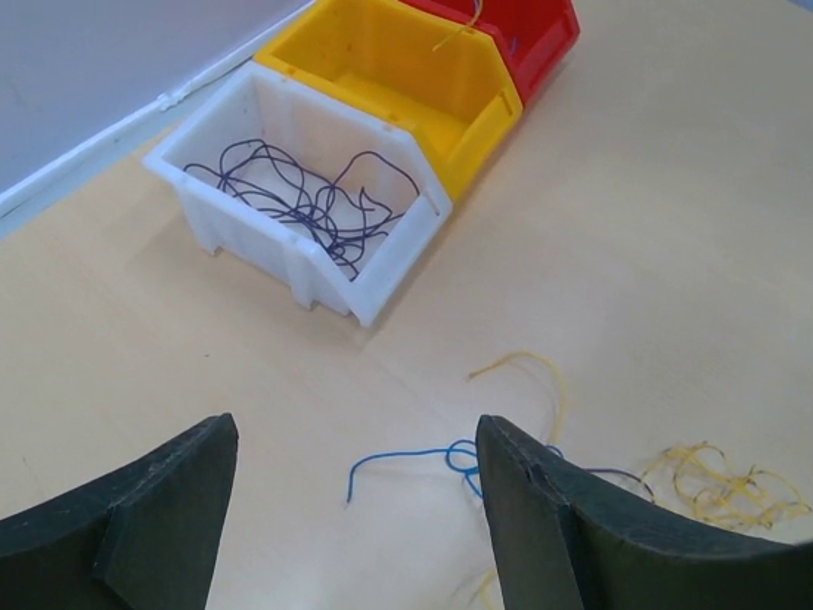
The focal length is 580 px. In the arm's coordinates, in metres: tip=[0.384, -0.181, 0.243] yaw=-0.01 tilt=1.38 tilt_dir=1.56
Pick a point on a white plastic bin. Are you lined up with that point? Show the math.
White plastic bin: pixel (263, 104)
Spot straight below the gripper: (370, 565)
Offset right in the image ≈ -0.081 m
Offset up in the image ≈ 0.322 m
Image right, in the arm's axes = (cos(yaw), sin(yaw)) = (cos(-0.01), sin(-0.01)) = (1.000, -0.010)
Image up, in the arm's axes = (-sin(yaw), cos(yaw)) = (0.010, 1.000)
Move = offset right × image right + offset up × image up = -0.081 × (1.000, -0.010) + 0.322 × (0.010, 1.000) = (-0.078, 0.323) m
Goal = tip + move = (0.384, -0.181) + (-0.078, 0.323) = (0.306, 0.142) m
Length of the move = √((-0.078)² + 0.323²) = 0.332 m
Lined up (within 0.02 m)? 0.332 ≥ 0.02, so no
